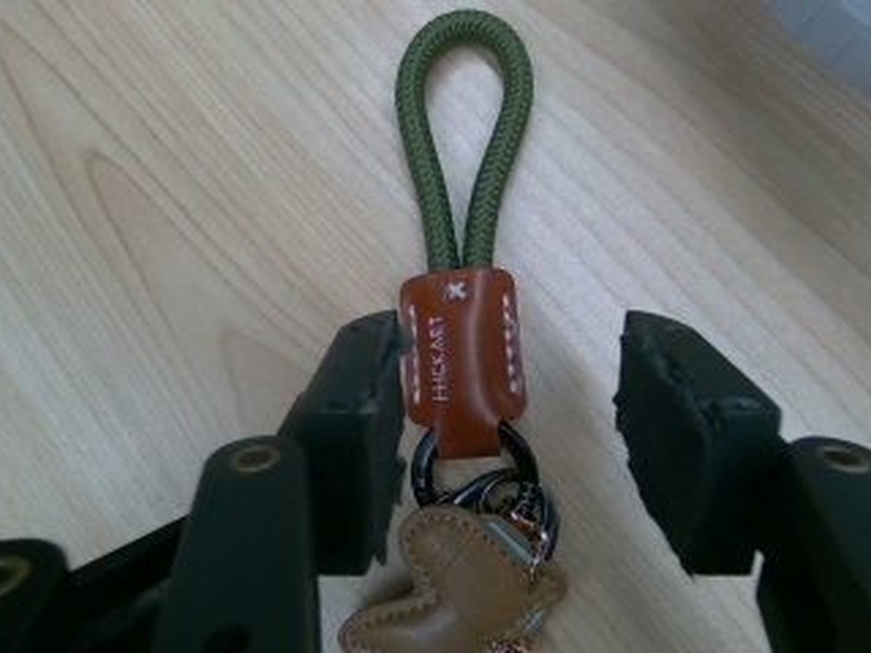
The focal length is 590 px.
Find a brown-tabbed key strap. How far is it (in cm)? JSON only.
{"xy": [461, 357], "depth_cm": 12.2}
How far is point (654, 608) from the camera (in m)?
0.13
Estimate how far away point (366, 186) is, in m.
0.14
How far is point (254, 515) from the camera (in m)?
0.06
